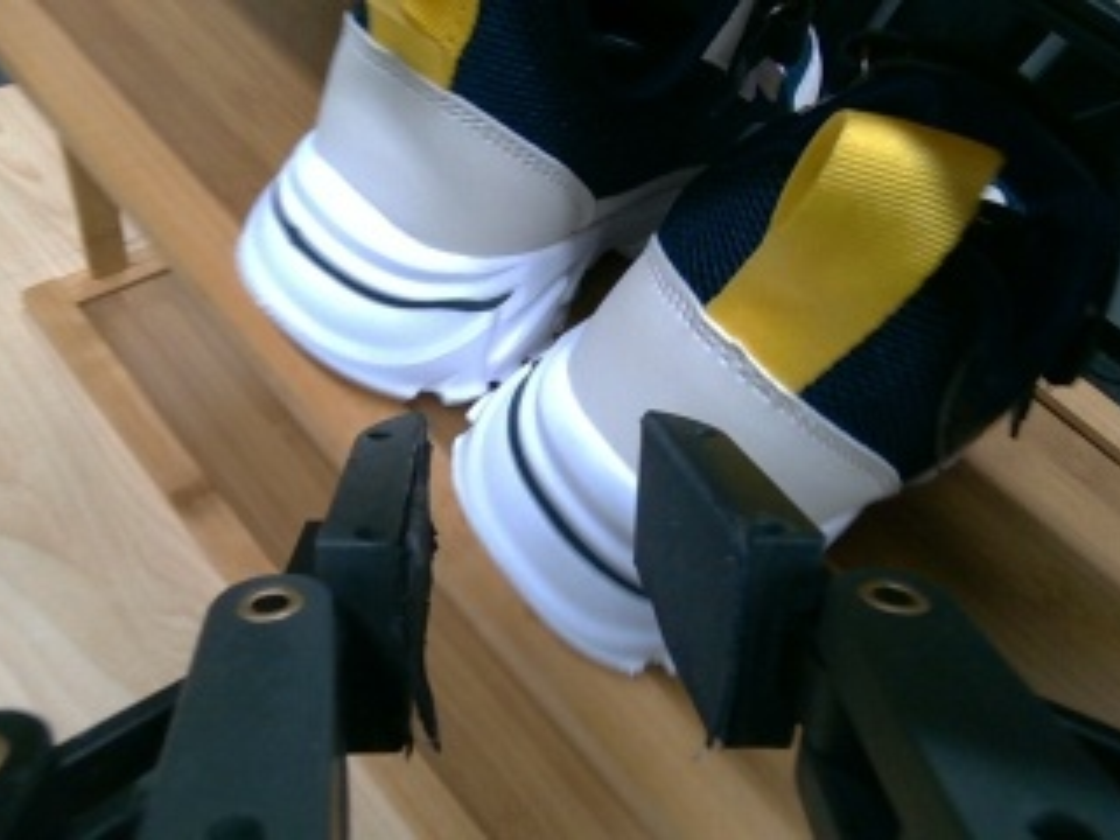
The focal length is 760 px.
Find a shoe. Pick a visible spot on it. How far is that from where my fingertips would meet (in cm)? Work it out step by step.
Where the fingertips would meet: pixel (531, 464), depth ~ 11.2 cm
Shoe: pixel (855, 295), depth ~ 13.4 cm
Forward = object depth - fingertip depth = 13.4 - 11.2 = 2.2 cm
Right of the fingertips ~ 5.9 cm
Down from the fingertips ~ -2.8 cm
Total distance = sqrt(forward**2 + right**2 + down**2) = sqrt(2.2**2 + 5.9**2 + (-2.8)**2) = 6.9 cm
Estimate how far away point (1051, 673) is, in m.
0.204
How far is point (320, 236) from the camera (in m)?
0.170
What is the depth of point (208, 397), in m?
0.395
